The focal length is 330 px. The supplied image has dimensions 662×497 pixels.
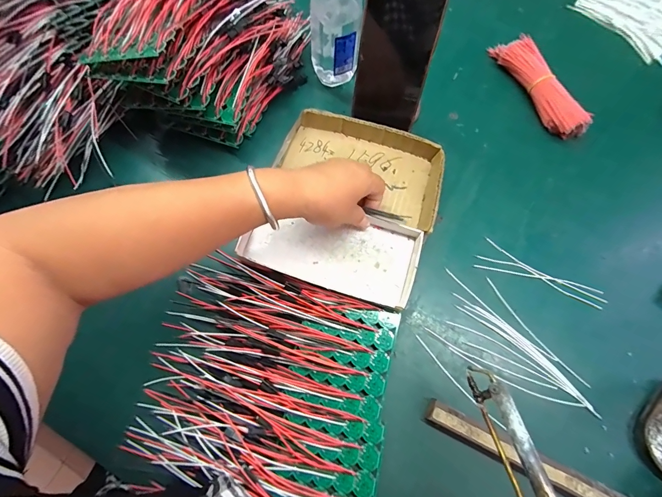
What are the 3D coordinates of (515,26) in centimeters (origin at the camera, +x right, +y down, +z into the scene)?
(27.7, -33.2, 50.0)

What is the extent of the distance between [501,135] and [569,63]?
171 millimetres

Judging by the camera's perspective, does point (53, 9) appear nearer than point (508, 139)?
Yes

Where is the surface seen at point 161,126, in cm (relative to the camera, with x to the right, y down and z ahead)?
(-21.8, -15.6, 42.9)

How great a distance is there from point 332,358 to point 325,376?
0.70 inches

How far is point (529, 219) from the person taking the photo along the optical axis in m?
0.397

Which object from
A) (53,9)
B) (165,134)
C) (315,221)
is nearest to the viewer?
(315,221)

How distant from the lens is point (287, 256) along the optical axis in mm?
373

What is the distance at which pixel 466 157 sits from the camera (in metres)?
0.423

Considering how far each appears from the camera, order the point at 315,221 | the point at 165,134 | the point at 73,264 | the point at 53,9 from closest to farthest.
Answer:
the point at 73,264 → the point at 315,221 → the point at 53,9 → the point at 165,134

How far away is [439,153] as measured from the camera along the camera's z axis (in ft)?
1.305

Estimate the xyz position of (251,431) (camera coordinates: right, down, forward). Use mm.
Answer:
(-72, 164, 299)

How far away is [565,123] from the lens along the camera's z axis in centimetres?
41.0

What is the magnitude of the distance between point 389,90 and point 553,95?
0.205m

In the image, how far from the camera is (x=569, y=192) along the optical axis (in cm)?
41.2

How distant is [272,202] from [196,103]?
0.585 ft

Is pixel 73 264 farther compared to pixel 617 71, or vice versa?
pixel 617 71

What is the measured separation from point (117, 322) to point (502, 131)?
0.507 metres

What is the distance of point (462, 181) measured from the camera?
0.412 meters

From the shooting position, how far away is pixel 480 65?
473 millimetres

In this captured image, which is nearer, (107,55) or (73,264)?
(73,264)

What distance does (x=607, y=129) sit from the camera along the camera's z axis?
43.9 cm

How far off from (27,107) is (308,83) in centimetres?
31.4
